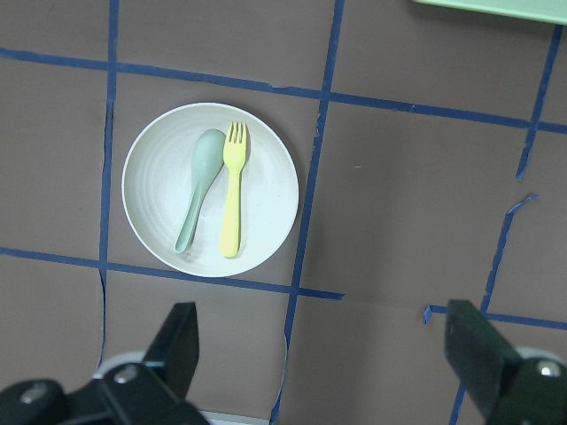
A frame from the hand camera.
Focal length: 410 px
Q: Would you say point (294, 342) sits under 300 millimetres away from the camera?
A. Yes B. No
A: B. No
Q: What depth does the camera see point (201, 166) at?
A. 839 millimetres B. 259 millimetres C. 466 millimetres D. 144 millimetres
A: C. 466 millimetres
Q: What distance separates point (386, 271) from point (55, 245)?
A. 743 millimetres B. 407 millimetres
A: B. 407 millimetres
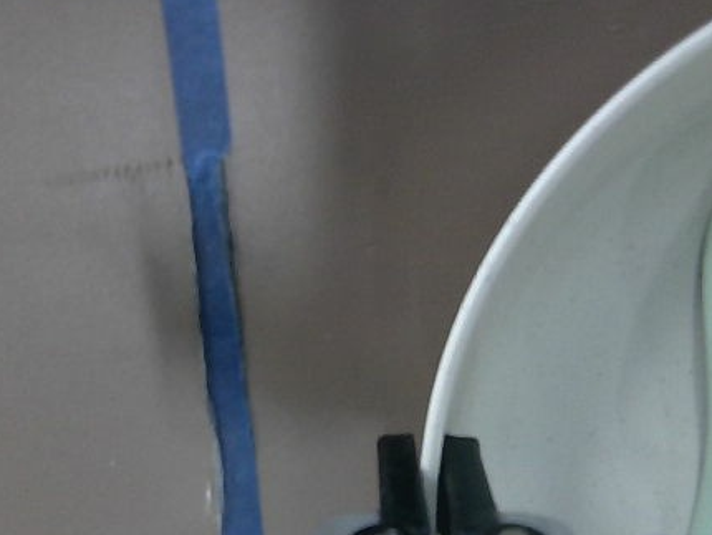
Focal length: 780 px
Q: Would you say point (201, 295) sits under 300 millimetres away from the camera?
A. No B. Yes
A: B. Yes
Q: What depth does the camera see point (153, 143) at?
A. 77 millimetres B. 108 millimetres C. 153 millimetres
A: C. 153 millimetres
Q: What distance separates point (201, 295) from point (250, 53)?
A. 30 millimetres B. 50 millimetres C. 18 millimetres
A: B. 50 millimetres
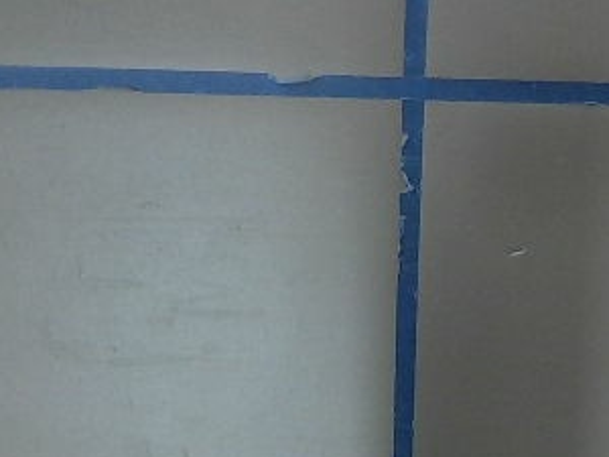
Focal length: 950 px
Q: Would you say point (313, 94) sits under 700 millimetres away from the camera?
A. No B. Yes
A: B. Yes
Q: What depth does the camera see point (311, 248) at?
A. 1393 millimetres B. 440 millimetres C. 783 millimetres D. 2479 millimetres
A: B. 440 millimetres
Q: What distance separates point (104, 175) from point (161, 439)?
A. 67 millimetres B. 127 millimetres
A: B. 127 millimetres
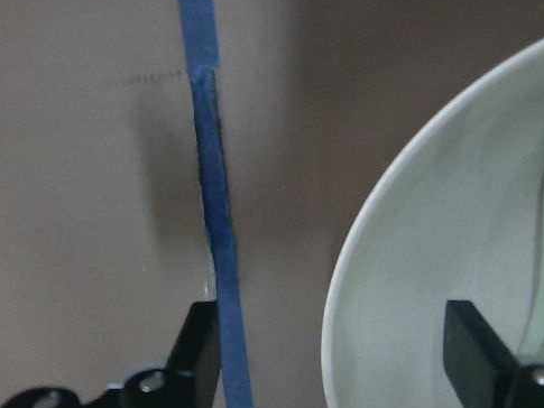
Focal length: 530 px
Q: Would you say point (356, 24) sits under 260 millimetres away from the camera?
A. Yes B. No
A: A. Yes
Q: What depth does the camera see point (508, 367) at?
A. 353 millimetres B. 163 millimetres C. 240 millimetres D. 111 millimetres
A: D. 111 millimetres
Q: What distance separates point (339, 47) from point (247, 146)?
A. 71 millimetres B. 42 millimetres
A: B. 42 millimetres
